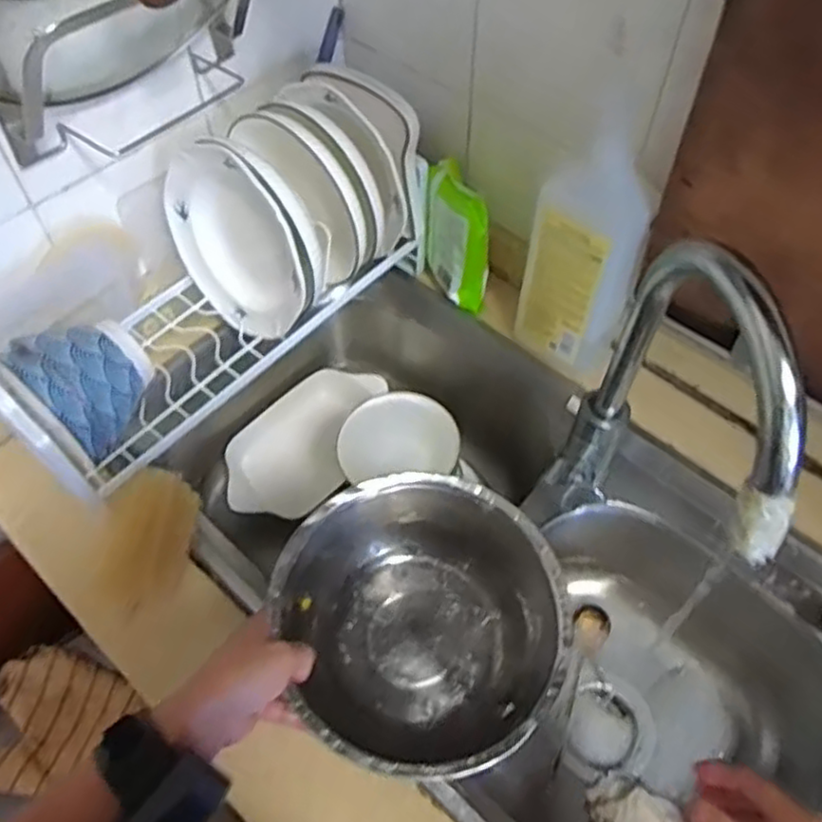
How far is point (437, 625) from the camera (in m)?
0.491
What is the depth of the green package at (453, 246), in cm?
77.2
